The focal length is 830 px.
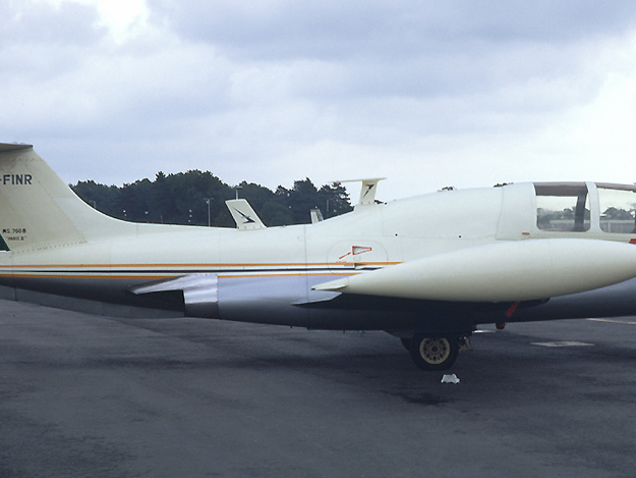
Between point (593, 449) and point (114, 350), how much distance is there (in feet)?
35.1

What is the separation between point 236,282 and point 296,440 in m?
4.71

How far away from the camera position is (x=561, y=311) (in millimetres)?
12707

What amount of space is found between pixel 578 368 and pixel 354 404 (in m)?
4.43

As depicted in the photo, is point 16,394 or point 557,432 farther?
point 16,394

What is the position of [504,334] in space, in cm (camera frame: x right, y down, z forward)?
(397, 204, 1757)

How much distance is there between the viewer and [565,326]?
63.4ft

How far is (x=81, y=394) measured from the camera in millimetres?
11549

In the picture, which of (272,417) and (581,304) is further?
(581,304)

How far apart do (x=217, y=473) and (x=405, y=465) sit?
5.54ft

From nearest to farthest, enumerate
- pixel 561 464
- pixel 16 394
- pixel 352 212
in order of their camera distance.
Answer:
pixel 561 464, pixel 16 394, pixel 352 212

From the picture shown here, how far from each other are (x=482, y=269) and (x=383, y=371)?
285 cm

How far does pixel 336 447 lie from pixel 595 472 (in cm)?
252

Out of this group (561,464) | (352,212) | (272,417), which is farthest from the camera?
(352,212)

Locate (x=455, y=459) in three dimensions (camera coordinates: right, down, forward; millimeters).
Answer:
(1288, 2060, 7749)

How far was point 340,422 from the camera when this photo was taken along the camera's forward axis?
373 inches

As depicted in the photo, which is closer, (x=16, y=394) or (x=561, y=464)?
(x=561, y=464)

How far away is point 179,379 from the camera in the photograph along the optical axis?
12.7m

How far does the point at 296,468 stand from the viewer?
756 cm

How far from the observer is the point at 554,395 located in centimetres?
1078

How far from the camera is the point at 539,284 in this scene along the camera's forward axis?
428 inches

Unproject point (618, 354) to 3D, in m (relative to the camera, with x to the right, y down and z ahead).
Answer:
(5.33, 2.05, 14.48)

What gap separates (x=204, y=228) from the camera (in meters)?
14.3
